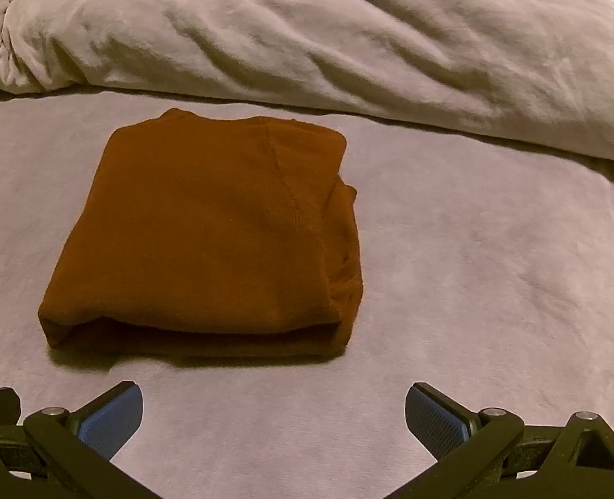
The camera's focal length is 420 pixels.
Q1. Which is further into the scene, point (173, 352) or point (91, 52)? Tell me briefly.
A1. Point (91, 52) is more distant.

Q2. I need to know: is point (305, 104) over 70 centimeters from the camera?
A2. nope

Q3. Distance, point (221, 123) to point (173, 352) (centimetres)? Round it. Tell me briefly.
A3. roughly 25 centimeters

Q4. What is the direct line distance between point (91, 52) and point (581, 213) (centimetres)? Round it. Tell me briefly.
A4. I get 64 centimeters.

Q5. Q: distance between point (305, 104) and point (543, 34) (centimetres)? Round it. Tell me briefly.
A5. Looks like 31 centimeters.

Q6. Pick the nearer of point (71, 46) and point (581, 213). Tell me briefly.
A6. Point (581, 213) is the nearer one.

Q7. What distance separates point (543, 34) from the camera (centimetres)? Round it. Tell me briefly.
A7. About 40 centimeters from the camera.

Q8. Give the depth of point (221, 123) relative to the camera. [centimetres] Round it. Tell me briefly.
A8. 42 centimeters, roughly.

